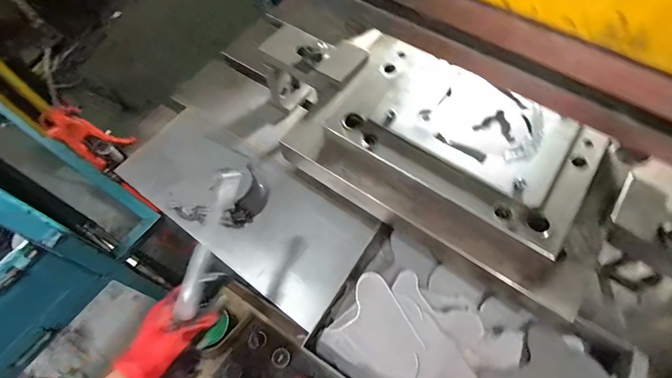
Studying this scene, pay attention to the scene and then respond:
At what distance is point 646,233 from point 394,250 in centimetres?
32.0

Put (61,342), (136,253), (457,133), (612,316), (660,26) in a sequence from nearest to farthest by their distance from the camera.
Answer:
(660,26)
(457,133)
(612,316)
(136,253)
(61,342)

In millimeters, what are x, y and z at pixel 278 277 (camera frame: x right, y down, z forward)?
(-96, 150, 614)

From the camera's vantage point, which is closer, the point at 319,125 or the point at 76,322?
the point at 319,125

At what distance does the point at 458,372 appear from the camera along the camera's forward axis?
480 mm

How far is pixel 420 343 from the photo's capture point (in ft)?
1.656

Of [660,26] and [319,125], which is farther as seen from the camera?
[319,125]

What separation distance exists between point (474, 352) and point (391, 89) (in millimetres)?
377

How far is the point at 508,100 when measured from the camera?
0.510 metres

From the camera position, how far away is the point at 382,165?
0.505 meters

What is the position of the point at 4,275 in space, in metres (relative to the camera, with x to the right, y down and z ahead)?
(-0.549, 0.144, 0.602)

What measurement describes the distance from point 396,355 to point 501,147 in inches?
12.51

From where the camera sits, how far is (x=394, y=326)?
0.520 meters

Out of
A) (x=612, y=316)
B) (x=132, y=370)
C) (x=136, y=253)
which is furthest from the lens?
(x=136, y=253)

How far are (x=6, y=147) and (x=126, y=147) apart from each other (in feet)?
2.633

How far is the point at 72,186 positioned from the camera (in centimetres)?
147.2

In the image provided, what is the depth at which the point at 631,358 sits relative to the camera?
0.491 m

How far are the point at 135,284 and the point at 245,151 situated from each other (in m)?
0.451

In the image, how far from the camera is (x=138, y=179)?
71.7cm

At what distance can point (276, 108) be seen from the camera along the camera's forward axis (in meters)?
0.752

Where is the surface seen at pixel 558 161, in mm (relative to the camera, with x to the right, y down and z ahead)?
(276, -34, 452)

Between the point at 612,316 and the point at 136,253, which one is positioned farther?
the point at 136,253

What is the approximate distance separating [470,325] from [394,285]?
11.5 cm
